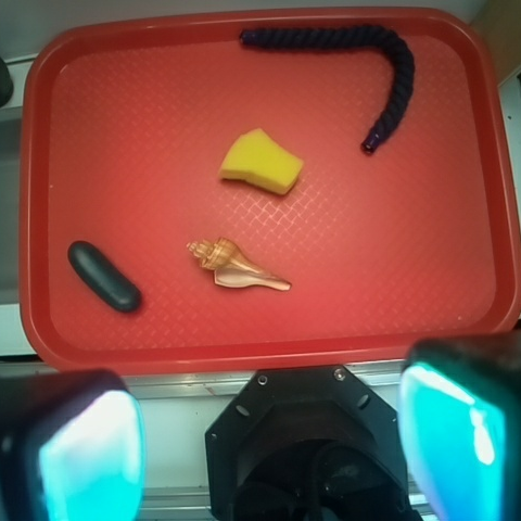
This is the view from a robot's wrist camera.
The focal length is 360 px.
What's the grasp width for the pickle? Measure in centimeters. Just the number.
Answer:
2.5
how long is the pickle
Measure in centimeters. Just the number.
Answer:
7.3
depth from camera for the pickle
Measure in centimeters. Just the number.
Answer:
27.8
